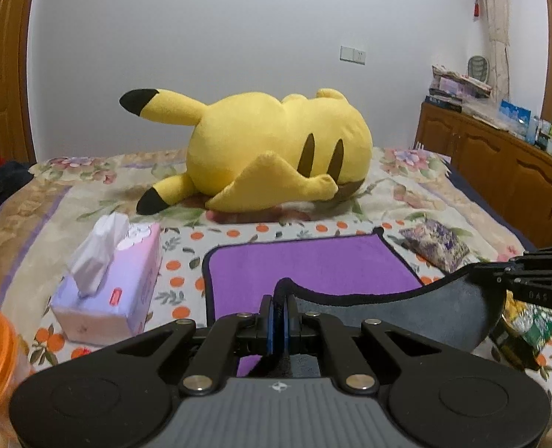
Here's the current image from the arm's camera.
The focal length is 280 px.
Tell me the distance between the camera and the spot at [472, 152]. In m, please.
1.26 m or so.
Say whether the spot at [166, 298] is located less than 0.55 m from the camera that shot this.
yes
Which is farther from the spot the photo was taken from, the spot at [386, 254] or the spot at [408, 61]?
The spot at [408, 61], I'd say.
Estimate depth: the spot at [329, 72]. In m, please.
Around 1.44 m.
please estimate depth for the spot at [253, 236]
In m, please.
Roughly 0.43 m from the viewpoint.
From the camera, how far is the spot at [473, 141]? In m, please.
Looks like 1.23 m.
